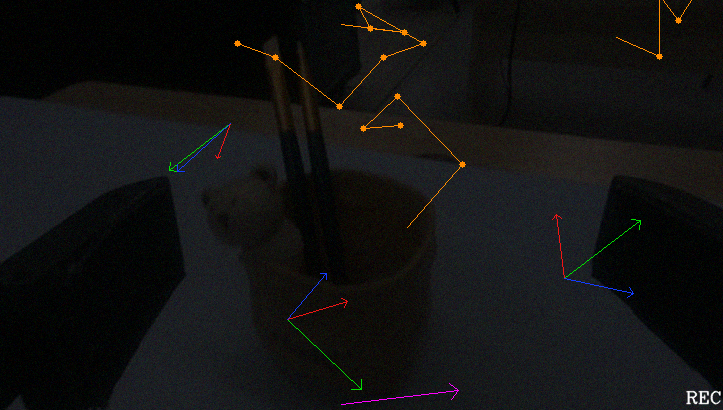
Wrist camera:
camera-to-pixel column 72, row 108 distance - 19 inches
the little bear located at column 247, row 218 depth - 6 inches
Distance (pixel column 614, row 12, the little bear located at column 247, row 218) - 56 inches
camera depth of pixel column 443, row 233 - 11 inches
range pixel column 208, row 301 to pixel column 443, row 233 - 6 inches
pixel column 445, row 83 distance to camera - 83 inches
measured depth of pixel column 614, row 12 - 48 inches
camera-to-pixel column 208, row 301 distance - 9 inches
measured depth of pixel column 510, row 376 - 7 inches
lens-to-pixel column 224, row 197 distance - 6 inches
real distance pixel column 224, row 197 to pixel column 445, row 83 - 83 inches
